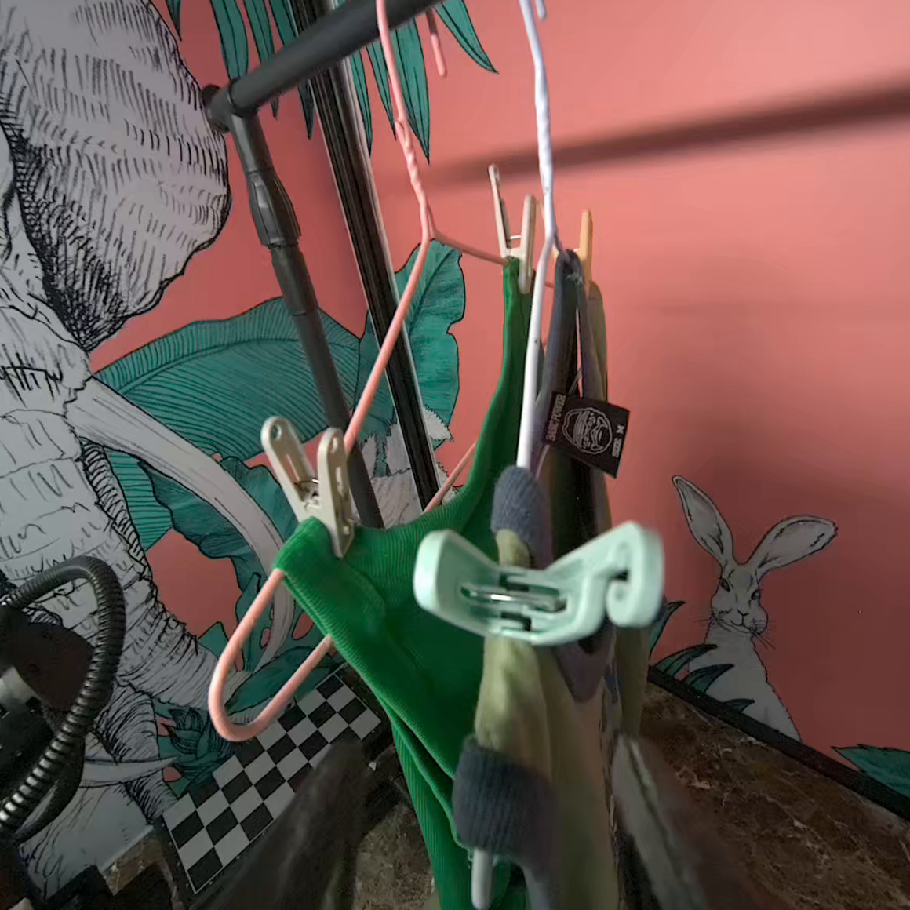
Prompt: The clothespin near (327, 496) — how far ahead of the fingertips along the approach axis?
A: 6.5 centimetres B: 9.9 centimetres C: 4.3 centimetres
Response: B

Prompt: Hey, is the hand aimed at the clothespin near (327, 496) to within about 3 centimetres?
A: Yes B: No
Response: B

